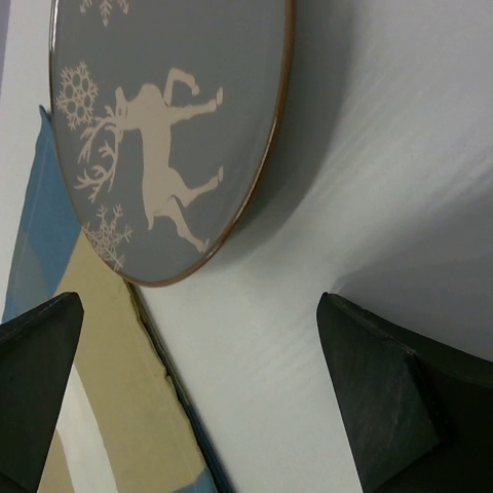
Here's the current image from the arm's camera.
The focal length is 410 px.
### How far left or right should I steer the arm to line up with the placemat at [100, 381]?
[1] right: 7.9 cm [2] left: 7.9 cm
[2] left: 7.9 cm

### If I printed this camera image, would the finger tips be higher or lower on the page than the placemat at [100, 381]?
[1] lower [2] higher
[2] higher

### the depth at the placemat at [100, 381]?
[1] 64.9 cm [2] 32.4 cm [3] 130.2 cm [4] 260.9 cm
[2] 32.4 cm

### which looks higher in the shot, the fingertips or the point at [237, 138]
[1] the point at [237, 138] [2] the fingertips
[1] the point at [237, 138]

